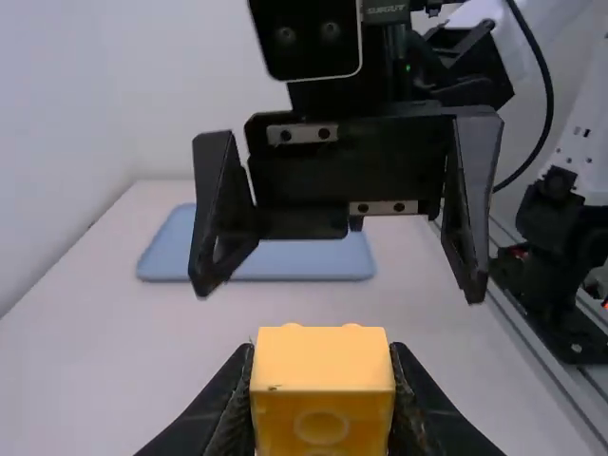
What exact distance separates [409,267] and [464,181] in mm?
498

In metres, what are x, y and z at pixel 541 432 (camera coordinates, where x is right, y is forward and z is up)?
(0.227, 0.365, -0.200)

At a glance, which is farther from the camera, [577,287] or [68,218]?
[68,218]

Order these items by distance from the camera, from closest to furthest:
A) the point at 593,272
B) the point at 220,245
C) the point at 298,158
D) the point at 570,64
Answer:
the point at 220,245 → the point at 298,158 → the point at 593,272 → the point at 570,64

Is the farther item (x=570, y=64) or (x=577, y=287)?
(x=570, y=64)

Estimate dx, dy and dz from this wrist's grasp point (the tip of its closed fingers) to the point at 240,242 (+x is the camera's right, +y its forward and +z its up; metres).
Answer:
(-0.036, 0.089, 0.029)

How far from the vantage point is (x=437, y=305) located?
533 millimetres

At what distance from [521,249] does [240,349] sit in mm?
572

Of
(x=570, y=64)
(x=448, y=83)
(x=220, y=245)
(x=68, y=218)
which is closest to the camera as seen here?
(x=220, y=245)

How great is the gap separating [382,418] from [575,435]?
16.03 inches

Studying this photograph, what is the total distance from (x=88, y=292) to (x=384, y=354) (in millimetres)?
569

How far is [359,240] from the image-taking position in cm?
67.5

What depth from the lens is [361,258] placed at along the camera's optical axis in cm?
62.2

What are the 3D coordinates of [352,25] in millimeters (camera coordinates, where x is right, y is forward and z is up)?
(15, 138, 77)

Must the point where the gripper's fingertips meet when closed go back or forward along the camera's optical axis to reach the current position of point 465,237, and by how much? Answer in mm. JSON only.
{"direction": "forward", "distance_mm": 33}

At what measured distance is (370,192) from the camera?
194mm

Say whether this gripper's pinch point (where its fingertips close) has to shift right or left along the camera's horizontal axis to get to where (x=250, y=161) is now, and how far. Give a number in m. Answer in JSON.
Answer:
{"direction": "left", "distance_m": 0.033}

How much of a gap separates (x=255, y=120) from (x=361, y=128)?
0.05 metres

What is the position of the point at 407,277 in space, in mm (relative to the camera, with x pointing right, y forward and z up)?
(151, 589, -73)

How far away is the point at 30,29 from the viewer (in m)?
0.57

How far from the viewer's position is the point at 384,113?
17.0 centimetres

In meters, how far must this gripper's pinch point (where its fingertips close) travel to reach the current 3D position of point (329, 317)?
0.42

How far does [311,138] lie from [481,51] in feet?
0.51

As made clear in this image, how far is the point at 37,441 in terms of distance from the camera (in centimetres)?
34.4

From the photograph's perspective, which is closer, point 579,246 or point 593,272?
point 579,246

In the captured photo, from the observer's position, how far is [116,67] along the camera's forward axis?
81.1cm

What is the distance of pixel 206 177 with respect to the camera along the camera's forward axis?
15.8cm
